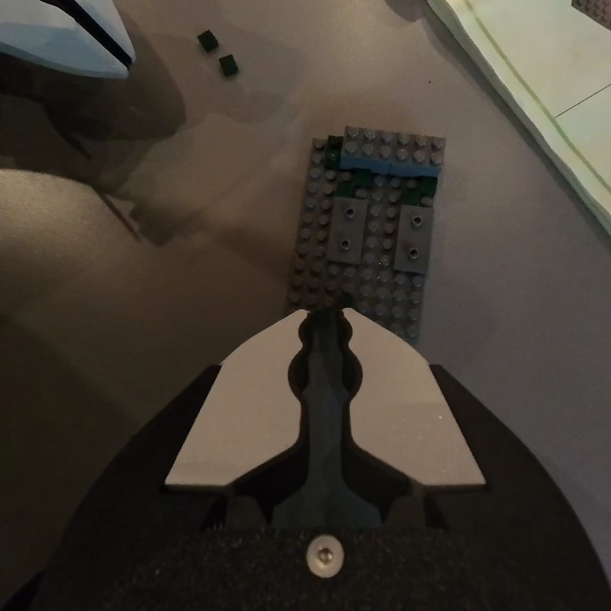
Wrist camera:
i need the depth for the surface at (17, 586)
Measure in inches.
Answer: 5.4 inches or so.
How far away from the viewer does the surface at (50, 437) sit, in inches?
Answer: Depth: 6.0 inches.
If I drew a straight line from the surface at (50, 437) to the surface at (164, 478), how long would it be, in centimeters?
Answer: Estimated: 13.0 centimeters.
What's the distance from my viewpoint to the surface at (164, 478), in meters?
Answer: It's about 0.063 meters away.
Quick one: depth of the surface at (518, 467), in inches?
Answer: About 2.4 inches from the camera.
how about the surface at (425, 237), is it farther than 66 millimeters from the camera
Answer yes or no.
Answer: Yes.
